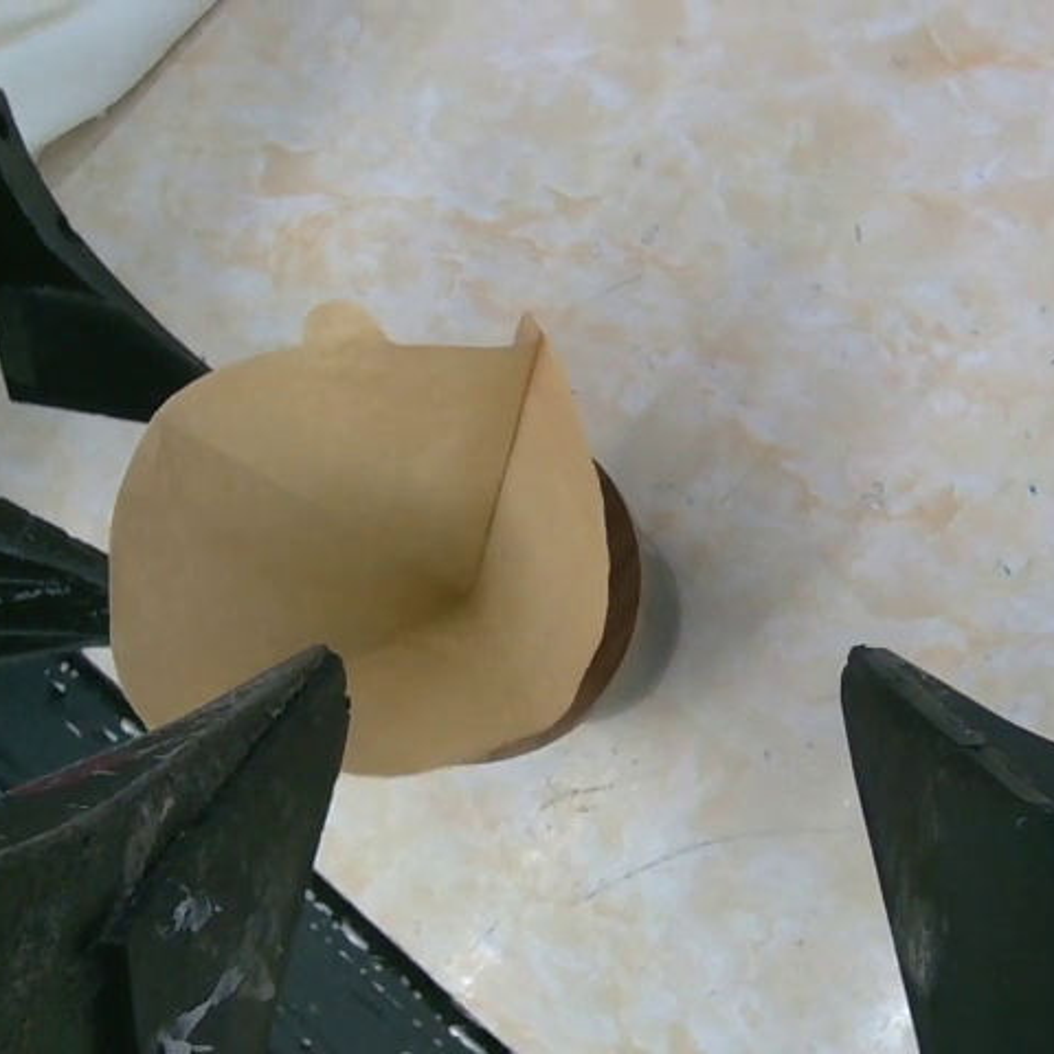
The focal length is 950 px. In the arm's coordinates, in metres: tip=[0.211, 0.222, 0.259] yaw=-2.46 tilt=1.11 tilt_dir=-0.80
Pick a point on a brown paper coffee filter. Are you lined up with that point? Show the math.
Brown paper coffee filter: pixel (361, 510)
Going straight down, the gripper lands at: (714, 722)
Error right in the image ≈ -0.066 m
Error up in the image ≈ 0.041 m
Image right, in the arm's axes = (cos(yaw), sin(yaw)) = (cos(-2.46), sin(-2.46)) = (-0.777, -0.630)
Image up, in the arm's axes = (-sin(yaw), cos(yaw)) = (0.630, -0.777)
Move = error right * image right + error up * image up = -0.066 * (-0.777, -0.630) + 0.041 * (0.630, -0.777) = (0.077, 0.010) m
Goal = tip + move = (0.211, 0.222) + (0.077, 0.010) = (0.288, 0.232) m
Distance to move = sqrt(0.077^2 + 0.010^2) = 0.078 m
Lined up (within 0.02 m)? 0.078 >= 0.02, so no
